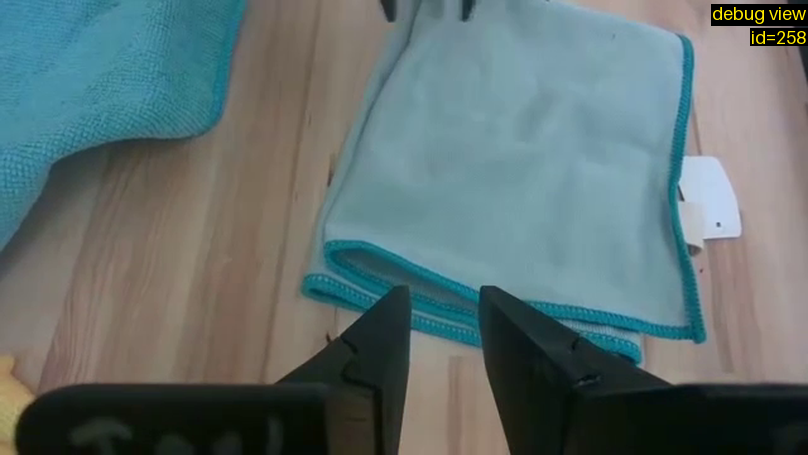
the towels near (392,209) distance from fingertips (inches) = 3.5
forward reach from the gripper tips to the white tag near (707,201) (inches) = 5.0
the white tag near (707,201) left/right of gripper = right
